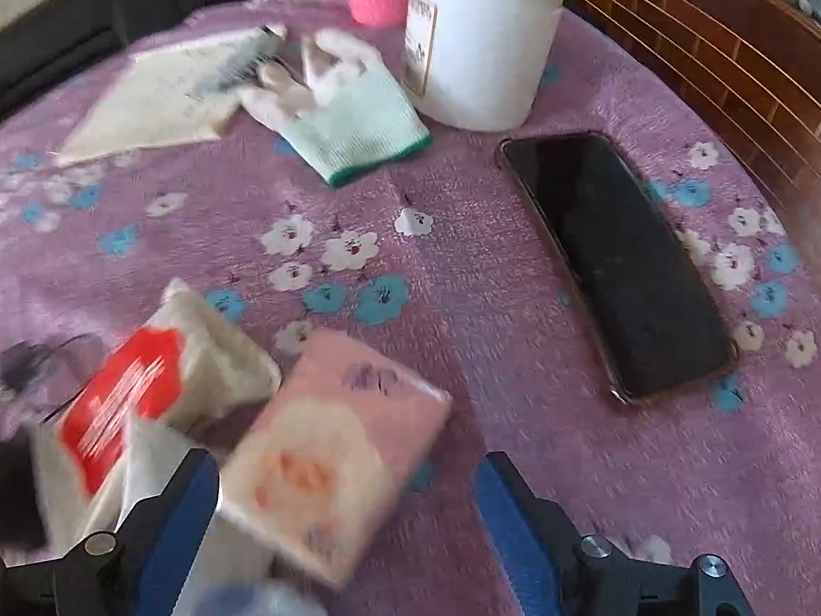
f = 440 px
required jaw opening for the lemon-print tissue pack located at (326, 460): 5.4 centimetres
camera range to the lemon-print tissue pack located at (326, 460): 14.1 centimetres
